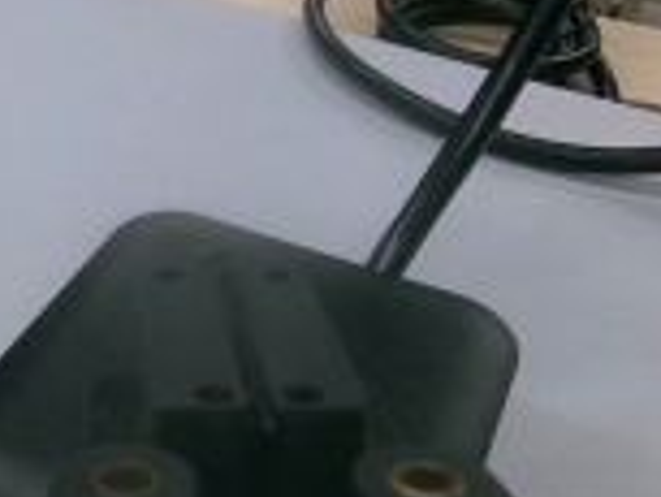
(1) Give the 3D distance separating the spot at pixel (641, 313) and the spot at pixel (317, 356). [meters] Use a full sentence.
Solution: The distance separating the spot at pixel (641, 313) and the spot at pixel (317, 356) is roughly 0.154 meters.
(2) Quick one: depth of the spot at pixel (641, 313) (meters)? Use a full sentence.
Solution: The spot at pixel (641, 313) has a depth from the camera of 0.225 meters.
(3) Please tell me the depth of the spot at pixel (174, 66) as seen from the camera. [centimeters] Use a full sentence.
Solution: Looking through the camera, the spot at pixel (174, 66) is about 29.3 centimeters away.
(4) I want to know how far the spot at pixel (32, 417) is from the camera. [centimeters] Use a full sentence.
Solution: The z-distance from the camera to the spot at pixel (32, 417) is 10.8 centimeters.
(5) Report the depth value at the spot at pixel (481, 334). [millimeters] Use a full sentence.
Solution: Relative to the camera, the spot at pixel (481, 334) sits at a depth of 128 millimeters.
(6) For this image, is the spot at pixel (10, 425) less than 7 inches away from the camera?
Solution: yes
